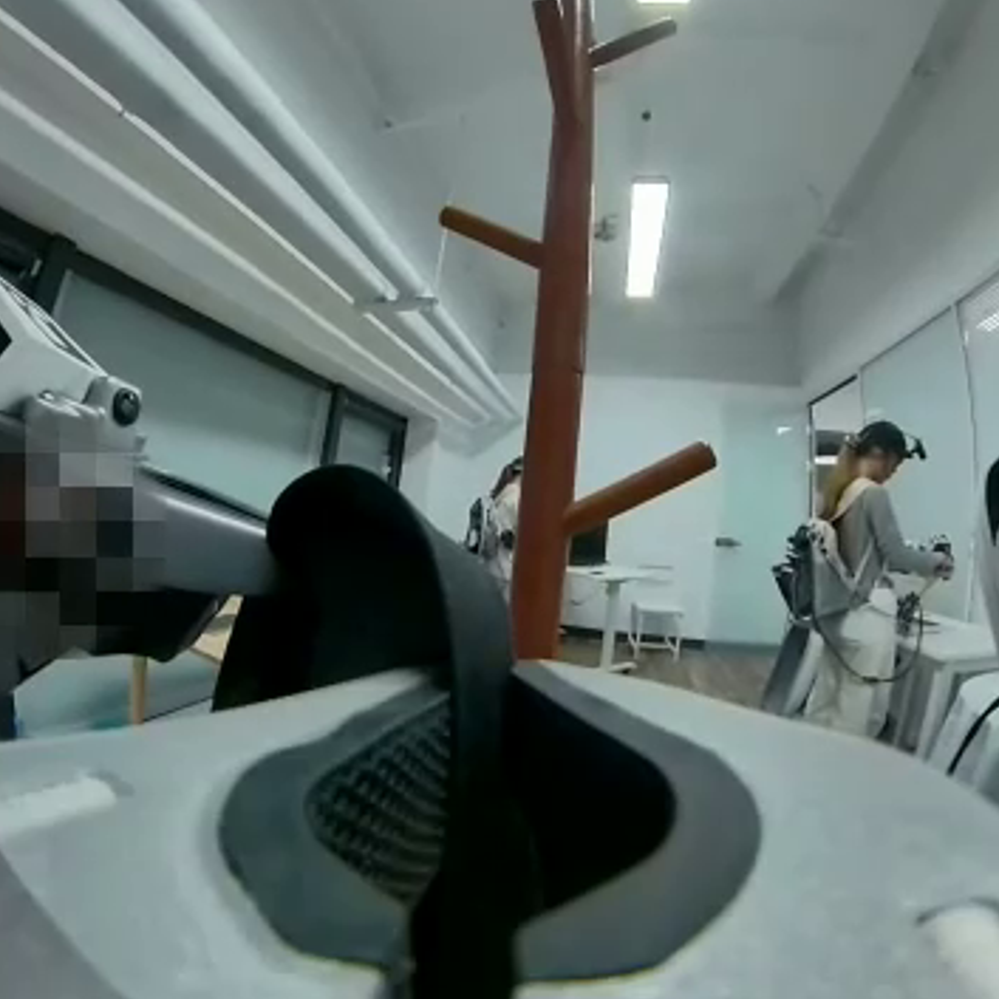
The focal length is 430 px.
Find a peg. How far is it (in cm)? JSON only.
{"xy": [652, 485], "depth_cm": 22.5}
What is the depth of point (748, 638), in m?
3.437
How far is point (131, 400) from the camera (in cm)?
16.9
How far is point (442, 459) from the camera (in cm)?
383.8
